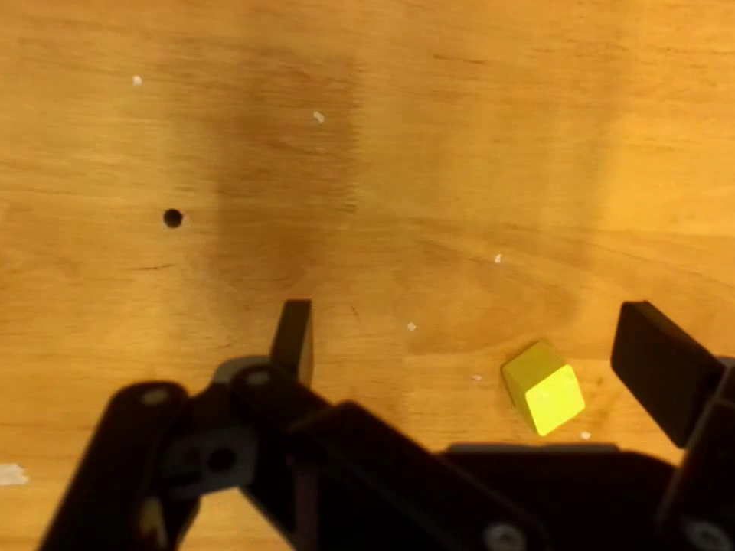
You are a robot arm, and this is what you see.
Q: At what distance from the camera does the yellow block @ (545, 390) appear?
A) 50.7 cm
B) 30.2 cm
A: B
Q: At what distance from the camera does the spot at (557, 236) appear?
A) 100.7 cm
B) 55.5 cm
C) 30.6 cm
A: C
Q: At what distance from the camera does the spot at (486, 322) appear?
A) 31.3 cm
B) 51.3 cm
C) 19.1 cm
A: A
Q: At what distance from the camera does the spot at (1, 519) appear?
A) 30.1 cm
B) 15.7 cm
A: A
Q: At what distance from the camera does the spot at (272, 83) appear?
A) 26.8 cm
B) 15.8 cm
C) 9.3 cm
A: A
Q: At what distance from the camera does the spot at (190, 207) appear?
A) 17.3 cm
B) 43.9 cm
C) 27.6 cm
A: C
